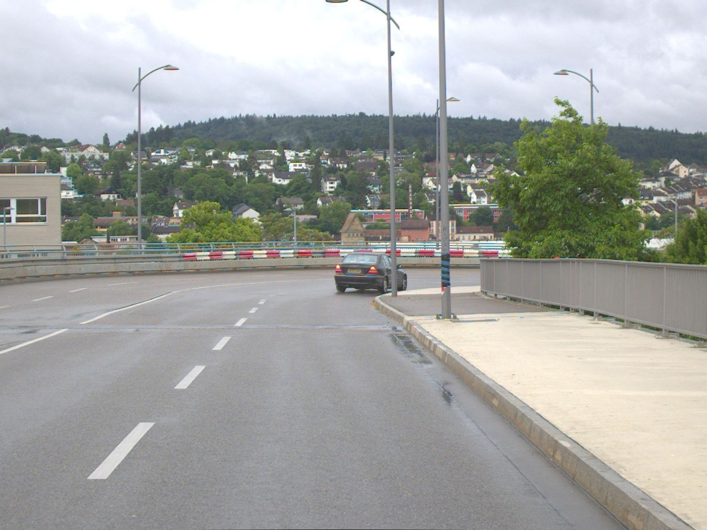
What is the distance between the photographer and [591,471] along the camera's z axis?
30.5 ft

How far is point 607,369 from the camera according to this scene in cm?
1566

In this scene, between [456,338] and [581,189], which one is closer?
[456,338]

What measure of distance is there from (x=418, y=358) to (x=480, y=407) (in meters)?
6.14

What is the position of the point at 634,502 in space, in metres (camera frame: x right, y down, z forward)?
(1.54, 1.29, 8.30)

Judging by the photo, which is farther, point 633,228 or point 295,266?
point 295,266

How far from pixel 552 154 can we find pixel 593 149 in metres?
1.00

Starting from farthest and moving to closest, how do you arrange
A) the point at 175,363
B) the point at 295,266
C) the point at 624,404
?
the point at 295,266
the point at 175,363
the point at 624,404

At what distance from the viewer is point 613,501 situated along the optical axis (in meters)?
8.63

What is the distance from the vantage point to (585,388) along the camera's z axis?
13865 mm

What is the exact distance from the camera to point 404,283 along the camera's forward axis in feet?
142

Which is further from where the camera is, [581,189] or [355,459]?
[581,189]

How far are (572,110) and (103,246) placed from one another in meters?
25.0

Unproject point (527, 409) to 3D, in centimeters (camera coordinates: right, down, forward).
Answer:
(145, 120, 1272)

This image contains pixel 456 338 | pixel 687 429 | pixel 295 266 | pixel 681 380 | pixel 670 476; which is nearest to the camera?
pixel 670 476

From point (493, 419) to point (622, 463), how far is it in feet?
12.4

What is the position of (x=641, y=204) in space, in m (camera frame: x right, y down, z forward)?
(7.65, -1.60, 40.38)

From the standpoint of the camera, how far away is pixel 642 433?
10.7 meters

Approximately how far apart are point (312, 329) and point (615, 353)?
936cm

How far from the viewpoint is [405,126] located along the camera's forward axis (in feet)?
142

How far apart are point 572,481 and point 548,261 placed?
22.7 metres

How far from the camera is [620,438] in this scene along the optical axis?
10.5 meters

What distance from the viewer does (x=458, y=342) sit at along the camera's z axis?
66.7 feet
